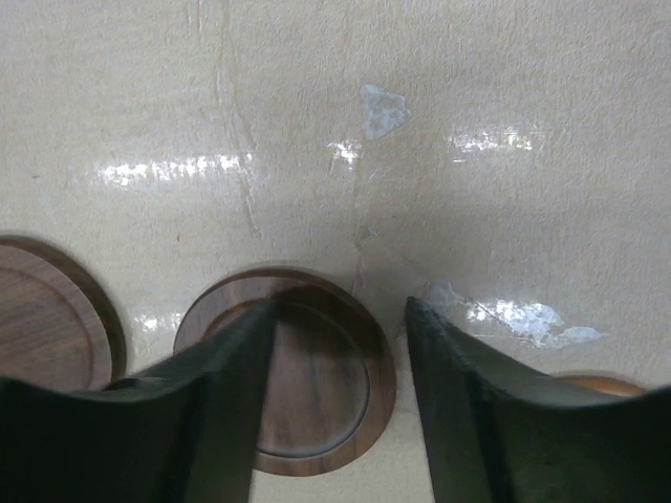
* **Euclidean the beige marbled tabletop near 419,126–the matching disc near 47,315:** 164 mm.
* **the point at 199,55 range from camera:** 140 mm.
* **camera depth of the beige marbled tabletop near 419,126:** 137 mm.
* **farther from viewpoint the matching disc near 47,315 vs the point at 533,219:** The matching disc near 47,315.
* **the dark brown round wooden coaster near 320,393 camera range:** 160 mm.
